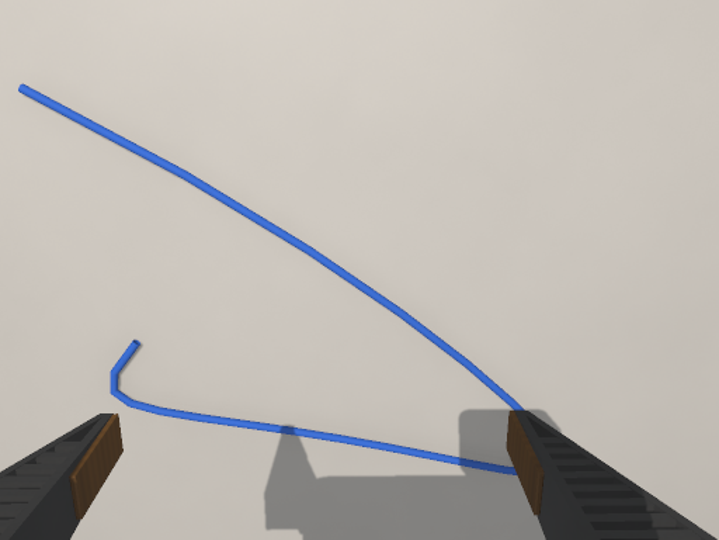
In camera coordinates, point (x=468, y=269) has a depth of 0.249 metres.
From the lens, point (x=631, y=474) is about 0.277 metres away.
Point (x=631, y=474) lies at a distance from point (x=468, y=269) of about 0.125 metres.
Point (x=379, y=279) and point (x=539, y=175) sit about 0.075 metres from each other.
The z-distance from the camera to point (x=472, y=158) is 0.236 metres.
Relative to the camera, point (x=379, y=279) sits at a depth of 0.250 metres.
Of the two, point (x=413, y=505) and point (x=539, y=175), the one nearest the camera is point (x=539, y=175).
